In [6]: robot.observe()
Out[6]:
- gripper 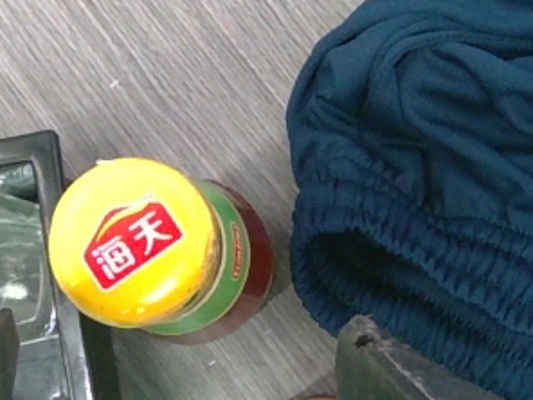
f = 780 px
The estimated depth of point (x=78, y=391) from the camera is 25 centimeters.
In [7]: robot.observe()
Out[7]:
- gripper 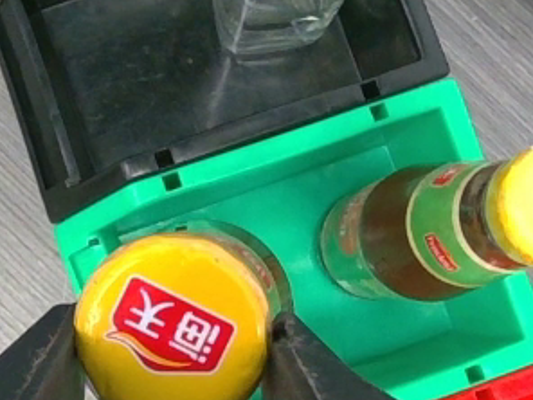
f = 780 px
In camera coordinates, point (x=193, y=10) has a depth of 40 centimeters.
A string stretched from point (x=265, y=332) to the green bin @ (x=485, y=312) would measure 25 centimeters.
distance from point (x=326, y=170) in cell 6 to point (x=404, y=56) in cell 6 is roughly 5 centimeters
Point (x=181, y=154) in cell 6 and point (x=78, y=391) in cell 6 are 12 centimeters apart.
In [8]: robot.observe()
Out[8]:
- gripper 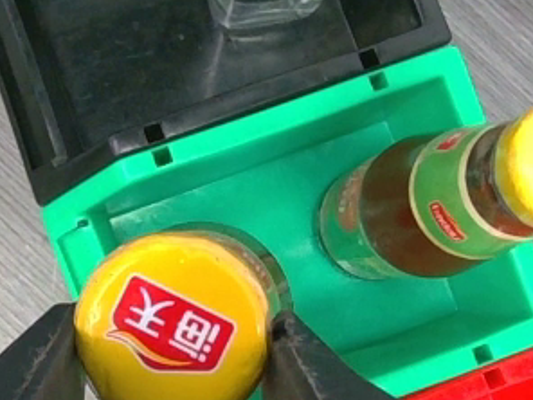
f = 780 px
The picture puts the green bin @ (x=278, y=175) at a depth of 38 centimeters.
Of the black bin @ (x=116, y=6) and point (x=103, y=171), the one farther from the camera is the black bin @ (x=116, y=6).
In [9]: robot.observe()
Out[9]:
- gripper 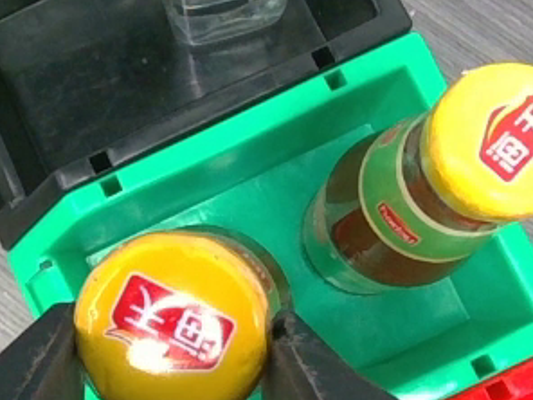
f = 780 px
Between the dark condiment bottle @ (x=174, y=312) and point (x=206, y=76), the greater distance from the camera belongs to point (x=206, y=76).
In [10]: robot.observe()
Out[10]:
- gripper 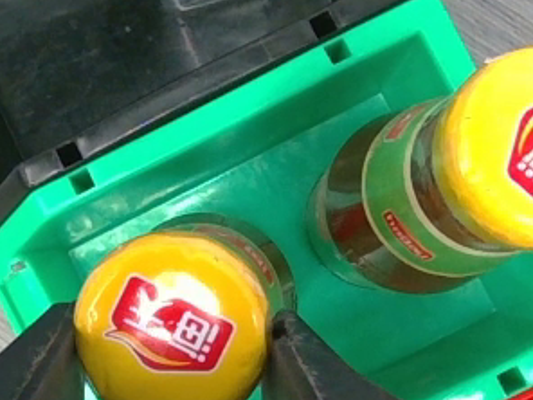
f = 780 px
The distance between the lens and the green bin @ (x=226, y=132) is 25 centimeters.
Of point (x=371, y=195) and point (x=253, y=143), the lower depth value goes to point (x=371, y=195).
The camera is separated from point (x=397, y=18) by 25 centimeters.
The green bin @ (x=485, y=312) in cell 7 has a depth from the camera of 35 centimeters.
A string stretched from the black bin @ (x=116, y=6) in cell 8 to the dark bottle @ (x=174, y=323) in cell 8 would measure 28 centimeters.
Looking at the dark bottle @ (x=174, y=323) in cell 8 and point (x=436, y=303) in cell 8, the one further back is point (x=436, y=303) in cell 8.
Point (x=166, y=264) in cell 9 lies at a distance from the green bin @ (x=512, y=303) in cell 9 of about 20 centimeters.
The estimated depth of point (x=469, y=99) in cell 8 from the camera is 31 centimeters.
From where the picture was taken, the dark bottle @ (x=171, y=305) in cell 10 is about 12 centimeters away.
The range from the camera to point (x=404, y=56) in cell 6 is 30 centimeters.
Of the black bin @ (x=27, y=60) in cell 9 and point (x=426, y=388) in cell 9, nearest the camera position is point (x=426, y=388) in cell 9.
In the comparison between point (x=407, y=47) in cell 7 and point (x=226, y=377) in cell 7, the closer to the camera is point (x=226, y=377) in cell 7.
